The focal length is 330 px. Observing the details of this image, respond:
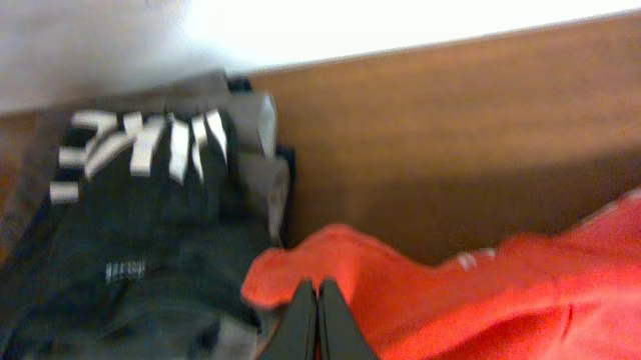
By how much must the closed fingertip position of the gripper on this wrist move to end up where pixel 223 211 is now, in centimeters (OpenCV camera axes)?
(-7.7, -0.9, 16.4)

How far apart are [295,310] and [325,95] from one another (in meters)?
0.314

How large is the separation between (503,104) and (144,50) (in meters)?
0.371

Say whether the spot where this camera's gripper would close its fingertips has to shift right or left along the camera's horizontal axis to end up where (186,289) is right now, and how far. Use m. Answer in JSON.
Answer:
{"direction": "left", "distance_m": 0.093}

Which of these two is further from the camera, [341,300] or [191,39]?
[191,39]

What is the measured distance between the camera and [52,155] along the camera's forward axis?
12.07 inches

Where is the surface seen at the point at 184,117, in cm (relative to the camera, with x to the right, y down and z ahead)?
(-12.5, -5.8, 29.7)

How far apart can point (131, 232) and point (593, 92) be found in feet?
1.418

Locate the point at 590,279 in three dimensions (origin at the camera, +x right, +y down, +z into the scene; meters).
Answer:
(0.162, 0.060, 0.194)

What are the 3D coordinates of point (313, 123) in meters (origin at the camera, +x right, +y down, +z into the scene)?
(-0.008, -0.063, 0.355)

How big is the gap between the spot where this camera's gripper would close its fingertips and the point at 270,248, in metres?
0.161

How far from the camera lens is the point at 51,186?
28.3 centimetres

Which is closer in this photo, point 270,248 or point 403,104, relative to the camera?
point 270,248

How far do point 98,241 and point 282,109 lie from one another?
216mm

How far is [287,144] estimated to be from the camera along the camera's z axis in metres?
0.354

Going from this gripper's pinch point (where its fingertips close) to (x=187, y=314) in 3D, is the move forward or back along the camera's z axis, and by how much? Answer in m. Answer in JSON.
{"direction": "forward", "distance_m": 0.128}

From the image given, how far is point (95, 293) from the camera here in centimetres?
23.2

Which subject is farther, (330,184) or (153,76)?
(153,76)

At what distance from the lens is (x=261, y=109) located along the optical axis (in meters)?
0.302

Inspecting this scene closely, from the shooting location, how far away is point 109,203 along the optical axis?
9.81 inches

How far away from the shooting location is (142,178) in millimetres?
256

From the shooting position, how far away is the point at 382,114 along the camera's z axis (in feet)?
1.129

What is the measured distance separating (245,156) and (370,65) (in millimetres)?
175

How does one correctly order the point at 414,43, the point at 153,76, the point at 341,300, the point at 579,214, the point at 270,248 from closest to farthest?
the point at 341,300
the point at 270,248
the point at 579,214
the point at 414,43
the point at 153,76

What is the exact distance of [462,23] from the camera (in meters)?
0.328

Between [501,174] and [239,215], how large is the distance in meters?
0.244

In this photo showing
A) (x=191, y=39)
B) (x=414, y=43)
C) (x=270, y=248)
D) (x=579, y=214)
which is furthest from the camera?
(x=414, y=43)
